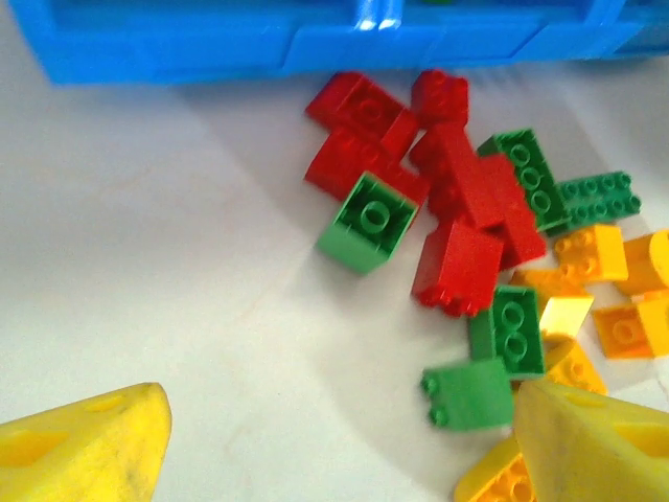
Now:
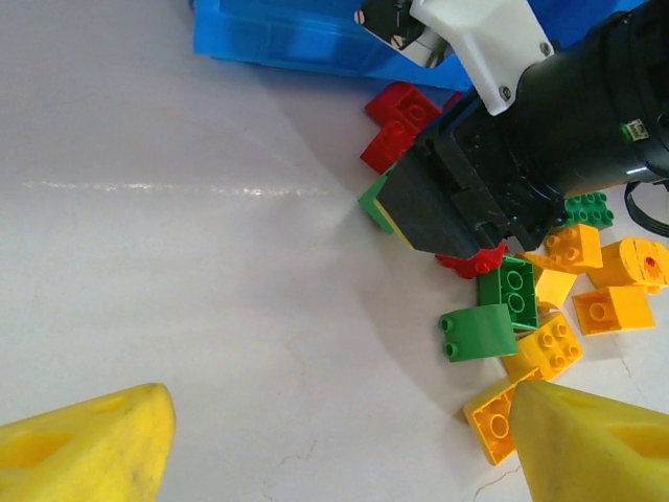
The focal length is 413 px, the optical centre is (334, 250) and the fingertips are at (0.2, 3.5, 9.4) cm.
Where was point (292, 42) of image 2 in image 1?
[177, 51]
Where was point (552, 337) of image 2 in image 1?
[565, 380]
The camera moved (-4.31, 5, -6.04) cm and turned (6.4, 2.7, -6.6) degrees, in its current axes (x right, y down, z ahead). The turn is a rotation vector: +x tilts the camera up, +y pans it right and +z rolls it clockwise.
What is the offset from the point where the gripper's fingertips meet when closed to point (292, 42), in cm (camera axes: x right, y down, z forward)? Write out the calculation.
In image 1: (177, 51)
Lens distortion: small
Corrected for the turn = (177, 51) rotated by (-6.4, -2.7, 6.6) degrees = (183, 85)
Parallax in x = 183 - 292 = -109 px
Pixels from centre = 183 - 334 = -151 px
Depth = (focal length * move right - pixels from centre * move ahead) / parallax = (413 * (-4.31) - (-151) * (-6.04)) / (-109) = (-1780.03 - 912.04) / (-109) = -2692.07 / (-109) = 24.7 cm
Right of the camera: about -2.6 cm
Down from the camera: about -12.6 cm
From the fingertips = (right, down, depth) - fingertips = (-2.6, -12.6, 24.7) - (0.2, 3.5, 9.4) = (-2.8, -16.1, 15.3) cm
If I closed now, would that point be between the fingertips? no
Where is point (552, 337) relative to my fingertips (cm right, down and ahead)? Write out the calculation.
In image 1: (565, 380)
Lens distortion: small
Corrected for the turn = (565, 380) rotated by (-6.4, -2.7, 6.6) degrees = (531, 454)
Parallax in y = 454 - 337 = 117 px
Pixels from centre = 454 - 250 = 204 px
Depth = (focal length * move down - pixels from centre * move ahead) / parallax = (413 * 5 - 204 * (-6.04)) / 117 = (2065 - (-1232.16)) / 117 = 3297.16 / 117 = 28.2 cm
Right of the camera: about 15.1 cm
Down from the camera: about 6.0 cm
From the fingertips = (right, down, depth) - fingertips = (15.1, 6.0, 28.2) - (0.2, 3.5, 9.4) = (14.9, 2.5, 18.8) cm
If I closed now, would that point be between the fingertips? no
